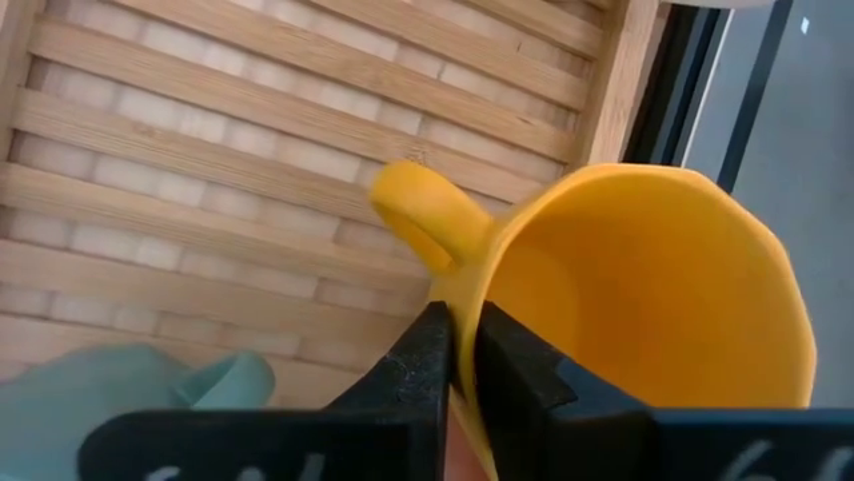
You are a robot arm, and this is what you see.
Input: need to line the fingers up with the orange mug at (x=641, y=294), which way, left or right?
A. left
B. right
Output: B. right
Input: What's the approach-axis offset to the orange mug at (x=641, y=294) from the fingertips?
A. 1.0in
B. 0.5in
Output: A. 1.0in
